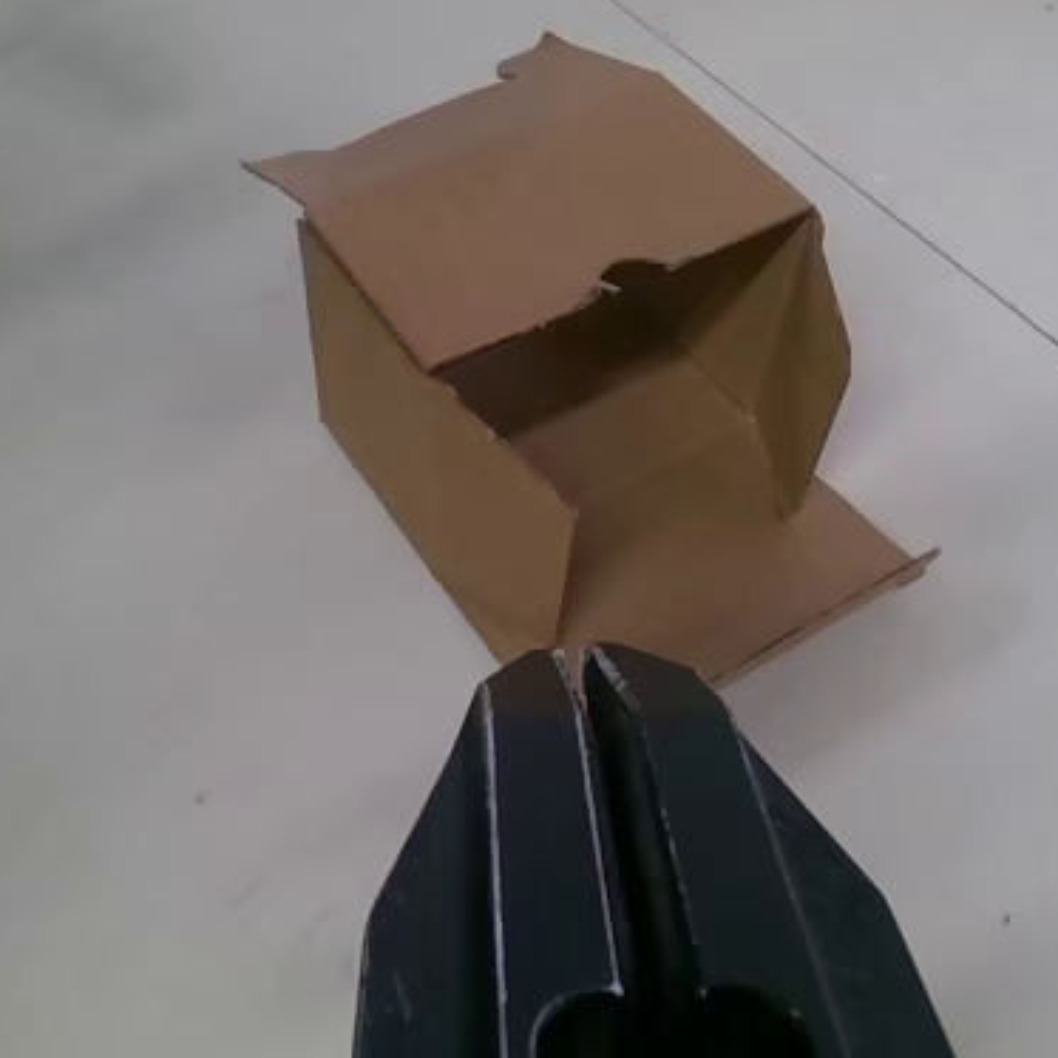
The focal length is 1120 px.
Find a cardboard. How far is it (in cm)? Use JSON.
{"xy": [605, 236], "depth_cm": 23.9}
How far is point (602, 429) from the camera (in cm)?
29.4
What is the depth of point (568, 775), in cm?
7.3
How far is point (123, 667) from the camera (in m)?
0.262
